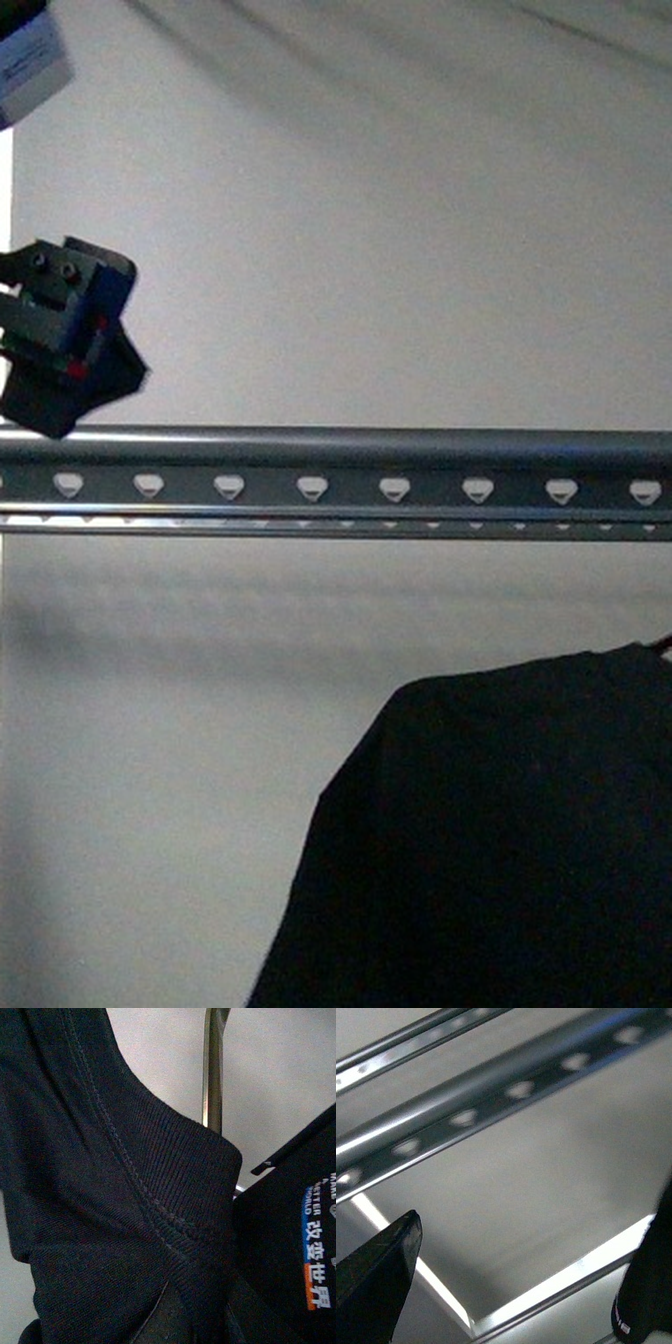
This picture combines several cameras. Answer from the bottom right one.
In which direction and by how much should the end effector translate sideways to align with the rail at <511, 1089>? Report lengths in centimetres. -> 2.4 centimetres left
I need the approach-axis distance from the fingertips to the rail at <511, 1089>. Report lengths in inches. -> ~8.6 inches
